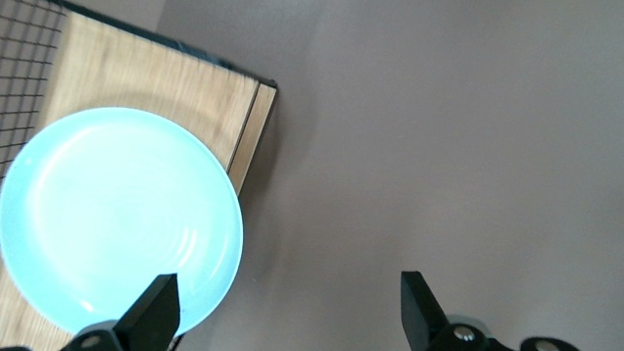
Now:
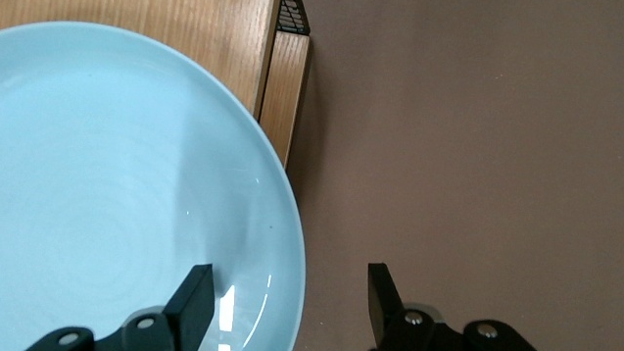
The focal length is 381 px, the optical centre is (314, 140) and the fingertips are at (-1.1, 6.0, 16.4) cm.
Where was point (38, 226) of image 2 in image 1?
[102, 207]
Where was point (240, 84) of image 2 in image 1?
[223, 150]
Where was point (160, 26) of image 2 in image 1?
[184, 110]
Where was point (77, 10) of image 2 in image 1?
[139, 92]
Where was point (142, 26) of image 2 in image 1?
[174, 108]
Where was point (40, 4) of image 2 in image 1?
[118, 84]
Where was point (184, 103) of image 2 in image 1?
[192, 157]
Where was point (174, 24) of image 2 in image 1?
[192, 110]
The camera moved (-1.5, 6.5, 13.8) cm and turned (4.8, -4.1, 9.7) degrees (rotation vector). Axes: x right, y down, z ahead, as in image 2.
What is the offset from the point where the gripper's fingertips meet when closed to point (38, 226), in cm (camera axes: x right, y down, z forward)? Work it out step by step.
In image 1: (102, 207)
Lens distortion: small
Without the rotation = (102, 207) rotated by (-4.8, 4.1, -9.7) degrees = (149, 270)
Parallax in x = 149 - 38 = 111 px
Pixels from centre = 149 - 314 = -165 px
Depth = (focal length · move right - pixels from centre · move ahead) / parallax = (381 · (-1.5) - (-165) · 13.8) / 111 = (-571.5 - (-2277)) / 111 = 1705.5 / 111 = 15.4 cm
Right of the camera = (x - centre x) · depth / focal length = (38 - 314) · 15.4 / 381 = -11.2 cm
Down from the camera = (y - centre y) · depth / focal length = (226 - 140) · 15.4 / 381 = 3.5 cm
Offset = (right, down, depth) - fingertips = (-11.2, 3.5, 15.4) - (-1.1, 6.0, 16.4) = (-10.1, -2.5, -1.0) cm
Would the fingertips close on that exact spot? no
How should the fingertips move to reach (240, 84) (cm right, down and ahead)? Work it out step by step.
In image 1: (223, 150)
Lens distortion: small
Without the rotation = (223, 150) rotated by (-4.8, 4.1, -9.7) degrees = (256, 194)
Parallax in y = 194 - 84 = 110 px
Pixels from centre = 194 - 140 = 54 px
Depth = (focal length · move down - pixels from centre · move ahead) / parallax = (381 · 6.5 - 54 · 13.8) / 110 = (2476.5 - 745.2) / 110 = 1731.3 / 110 = 15.7 cm
Right of the camera = (x - centre x) · depth / focal length = (240 - 314) · 15.7 / 381 = -3.0 cm
Down from the camera = (y - centre y) · depth / focal length = (84 - 140) · 15.7 / 381 = -2.3 cm
Offset = (right, down, depth) - fingertips = (-3.0, -2.3, 15.7) - (-1.1, 6.0, 16.4) = (-1.9, -8.3, -0.7) cm
Would the fingertips close on that exact spot? no
